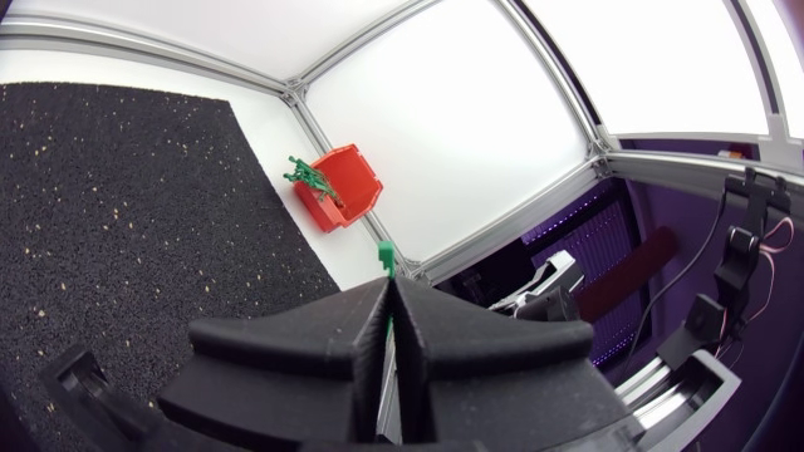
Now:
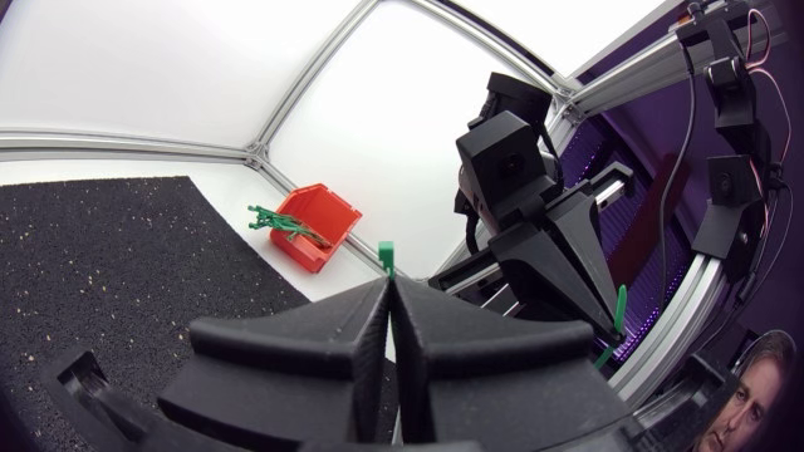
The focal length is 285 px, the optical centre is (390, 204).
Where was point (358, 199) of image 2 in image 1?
[383, 169]
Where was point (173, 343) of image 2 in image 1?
[200, 295]
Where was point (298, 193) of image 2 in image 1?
[335, 153]
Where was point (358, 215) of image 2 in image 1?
[379, 186]
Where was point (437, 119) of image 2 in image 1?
[481, 122]
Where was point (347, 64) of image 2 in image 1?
[414, 35]
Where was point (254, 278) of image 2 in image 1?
[277, 230]
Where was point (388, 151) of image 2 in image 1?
[425, 133]
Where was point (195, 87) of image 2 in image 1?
[262, 11]
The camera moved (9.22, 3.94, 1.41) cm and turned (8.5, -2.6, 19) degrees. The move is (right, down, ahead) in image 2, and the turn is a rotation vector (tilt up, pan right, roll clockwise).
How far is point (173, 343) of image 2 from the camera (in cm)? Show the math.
Match in image 1: (200, 295)
Lens distortion: too large to triangulate
Estimated depth ~ 21.5 cm
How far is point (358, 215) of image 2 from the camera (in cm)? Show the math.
Match in image 1: (379, 186)
Lens distortion: small
Corrected for the turn = (379, 186) rotated by (-8.5, 2.6, -19) degrees = (393, 230)
Parallax in x = 393 - 358 = 35 px
Pixels from centre = 393 - 390 = 3 px
Depth = (focal length * move right - pixels from centre * move ahead) / parallax = (285 * 9.22 - 3 * 1.41) / 35 = (2627.7 - 4.23) / 35 = 2623.47 / 35 = 75.0 cm
